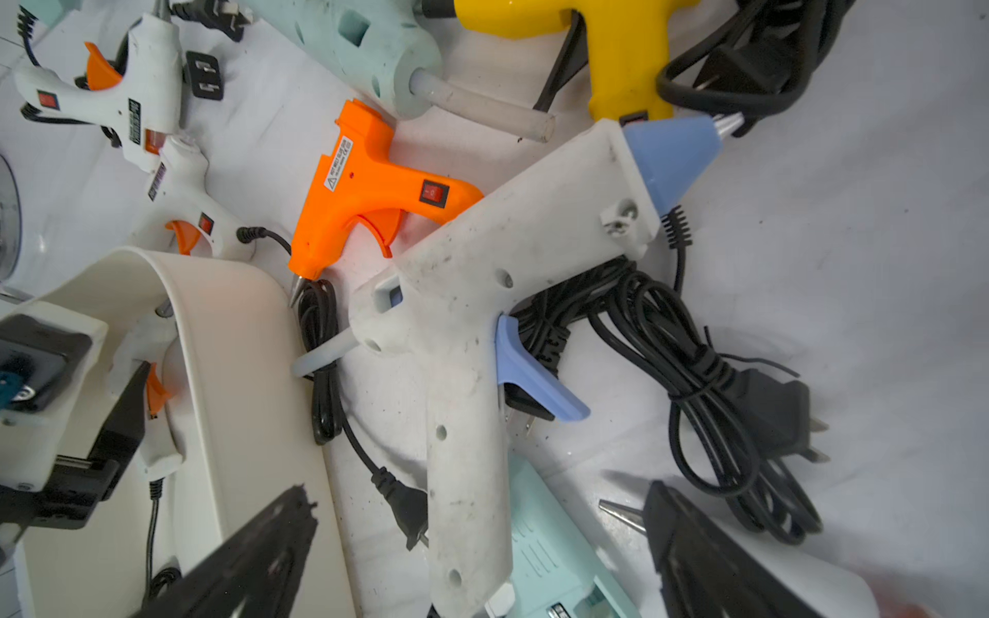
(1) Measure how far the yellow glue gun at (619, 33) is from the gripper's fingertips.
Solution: 6.4 in
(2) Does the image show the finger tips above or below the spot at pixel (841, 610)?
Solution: above
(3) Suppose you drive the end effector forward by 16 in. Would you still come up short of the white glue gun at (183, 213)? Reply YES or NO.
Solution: NO
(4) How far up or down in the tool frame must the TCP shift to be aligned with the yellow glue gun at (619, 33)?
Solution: up: 4.6 in
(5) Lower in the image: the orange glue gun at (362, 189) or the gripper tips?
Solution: the gripper tips
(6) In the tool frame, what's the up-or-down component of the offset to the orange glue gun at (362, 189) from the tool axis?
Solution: up: 2.3 in
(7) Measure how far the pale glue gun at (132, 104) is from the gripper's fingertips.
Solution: 14.4 in
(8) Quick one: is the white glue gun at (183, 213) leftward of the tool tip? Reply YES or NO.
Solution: YES
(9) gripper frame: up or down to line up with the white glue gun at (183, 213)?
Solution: up
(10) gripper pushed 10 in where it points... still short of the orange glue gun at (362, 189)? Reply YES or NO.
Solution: NO
